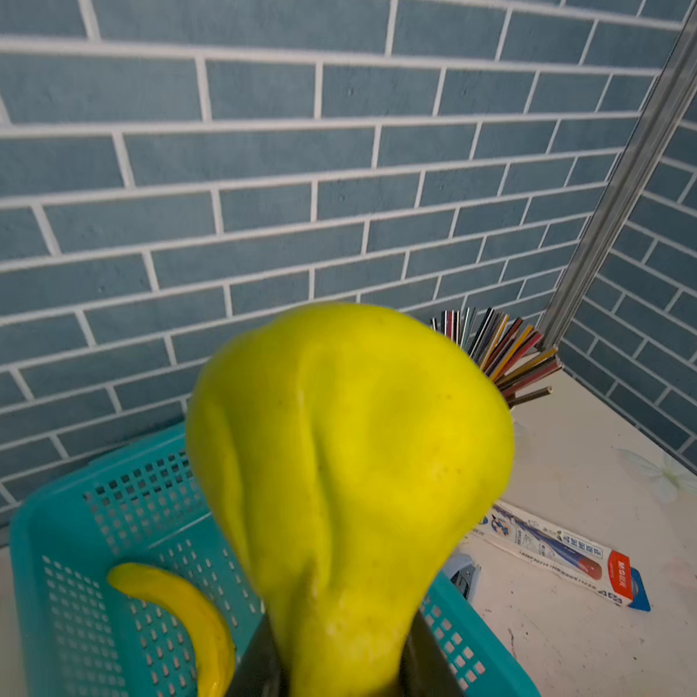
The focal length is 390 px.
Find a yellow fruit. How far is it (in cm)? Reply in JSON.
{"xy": [351, 424], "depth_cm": 7.0}
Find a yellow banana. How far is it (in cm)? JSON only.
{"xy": [142, 582], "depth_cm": 35.4}
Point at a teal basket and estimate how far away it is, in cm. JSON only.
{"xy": [126, 509], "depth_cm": 37.4}
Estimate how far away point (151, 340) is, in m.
0.376
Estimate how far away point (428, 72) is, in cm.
34.8
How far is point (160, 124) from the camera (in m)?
0.279
